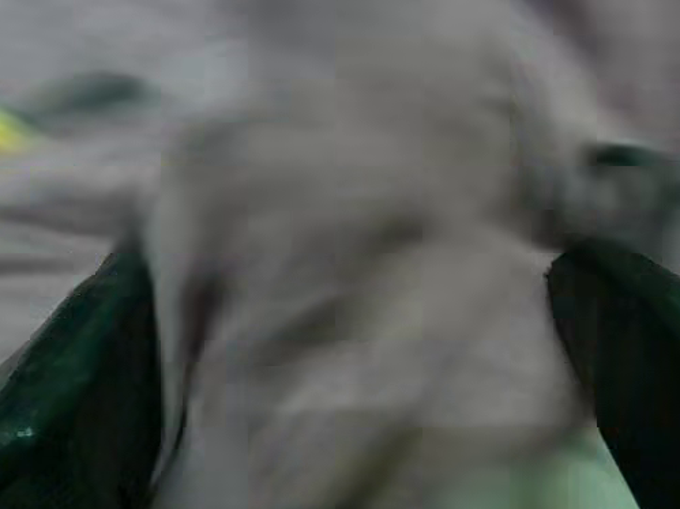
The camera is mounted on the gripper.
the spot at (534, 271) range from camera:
4 inches
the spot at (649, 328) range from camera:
3 inches
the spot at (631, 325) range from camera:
3 inches
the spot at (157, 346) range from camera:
3 inches
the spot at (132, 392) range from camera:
3 inches
